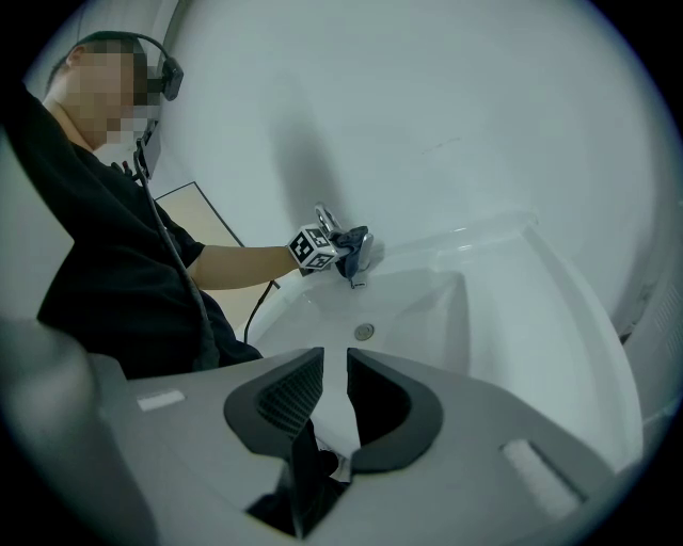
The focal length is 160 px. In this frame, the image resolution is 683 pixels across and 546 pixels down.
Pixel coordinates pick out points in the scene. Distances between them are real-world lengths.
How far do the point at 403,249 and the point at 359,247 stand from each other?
0.152m

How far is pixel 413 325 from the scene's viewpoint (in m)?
0.413

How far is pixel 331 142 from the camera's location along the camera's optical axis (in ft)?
1.300

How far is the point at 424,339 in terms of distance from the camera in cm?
36.0

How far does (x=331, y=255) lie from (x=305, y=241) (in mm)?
65

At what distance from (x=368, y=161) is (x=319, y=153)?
16.3 centimetres

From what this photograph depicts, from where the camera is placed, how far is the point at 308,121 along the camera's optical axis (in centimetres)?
37.8

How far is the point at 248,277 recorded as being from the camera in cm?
34.1

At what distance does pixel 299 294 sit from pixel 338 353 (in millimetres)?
319

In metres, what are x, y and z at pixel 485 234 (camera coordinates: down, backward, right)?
(-0.089, -0.328, 0.377)

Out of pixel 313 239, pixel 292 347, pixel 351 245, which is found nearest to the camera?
pixel 313 239

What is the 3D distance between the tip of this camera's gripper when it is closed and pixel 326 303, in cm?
55.3

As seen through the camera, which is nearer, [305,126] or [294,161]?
[305,126]

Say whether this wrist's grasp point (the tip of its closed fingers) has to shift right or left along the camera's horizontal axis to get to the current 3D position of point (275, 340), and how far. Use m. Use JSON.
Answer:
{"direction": "left", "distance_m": 0.236}

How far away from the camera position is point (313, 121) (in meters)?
0.374

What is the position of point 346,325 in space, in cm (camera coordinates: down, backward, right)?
(20.7, -55.7, 2.5)

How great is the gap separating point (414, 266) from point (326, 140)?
0.444m

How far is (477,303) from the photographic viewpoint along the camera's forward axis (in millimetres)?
242

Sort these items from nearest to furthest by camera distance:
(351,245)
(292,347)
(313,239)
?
(313,239)
(351,245)
(292,347)

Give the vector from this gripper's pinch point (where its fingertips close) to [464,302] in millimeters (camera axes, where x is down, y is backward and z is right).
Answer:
(16, -167, 261)

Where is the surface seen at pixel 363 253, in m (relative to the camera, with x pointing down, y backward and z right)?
(-0.044, -0.461, 0.070)

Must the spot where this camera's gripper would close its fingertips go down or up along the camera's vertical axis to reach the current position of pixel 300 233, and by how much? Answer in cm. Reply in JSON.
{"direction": "up", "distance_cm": 12.9}

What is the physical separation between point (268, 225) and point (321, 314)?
0.520m

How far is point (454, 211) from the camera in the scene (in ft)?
1.161

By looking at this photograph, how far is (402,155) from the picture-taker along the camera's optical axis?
337 millimetres

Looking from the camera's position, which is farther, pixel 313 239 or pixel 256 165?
pixel 256 165
